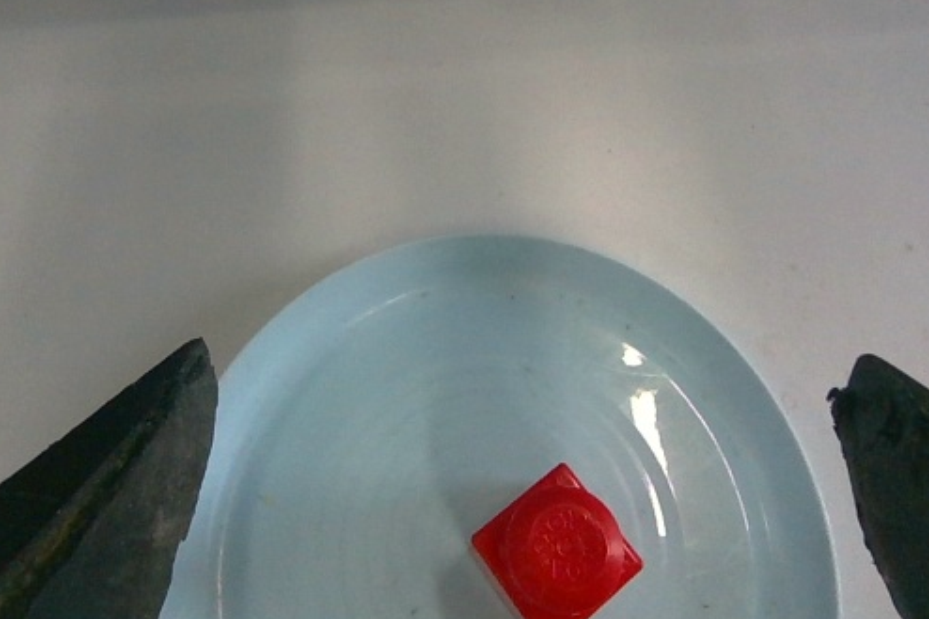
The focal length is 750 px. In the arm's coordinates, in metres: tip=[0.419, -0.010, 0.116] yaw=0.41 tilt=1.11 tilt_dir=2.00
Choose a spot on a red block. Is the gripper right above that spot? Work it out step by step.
Red block: at (559, 548)
Spot straight below the gripper: (511, 510)
Offset right in the image ≈ 0.010 m
Offset up in the image ≈ -0.009 m
Image right, in the arm's axes = (cos(yaw), sin(yaw)) = (cos(0.41), sin(0.41)) = (0.917, 0.399)
Image up, in the arm's axes = (-sin(yaw), cos(yaw)) = (-0.399, 0.917)
Move = offset right × image right + offset up × image up = 0.010 × (0.917, 0.399) + (-0.009) × (-0.399, 0.917) = (0.013, -0.004) m
Goal = tip + move = (0.419, -0.010) + (0.013, -0.004) = (0.432, -0.014) m
Length of the move = √(0.013² + (-0.004)²) = 0.014 m
Lined up (within 0.02 m)? 0.014 < 0.02, so yes
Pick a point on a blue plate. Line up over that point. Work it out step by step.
Blue plate: at (335, 488)
Spot straight below the gripper: (511, 510)
Offset right in the image ≈ -0.050 m
Offset up in the image ≈ 0.014 m
Image right, in the arm's axes = (cos(yaw), sin(yaw)) = (cos(0.41), sin(0.41)) = (0.917, 0.399)
Image up, in the arm's axes = (-sin(yaw), cos(yaw)) = (-0.399, 0.917)
Move = offset right × image right + offset up × image up = -0.050 × (0.917, 0.399) + 0.014 × (-0.399, 0.917) = (-0.051, -0.007) m
Goal = tip + move = (0.419, -0.010) + (-0.051, -0.007) = (0.368, -0.017) m
Length of the move = √((-0.051)² + (-0.007)²) = 0.051 m
Lined up already (within 0.02 m)? 0.051 ≥ 0.02, so no
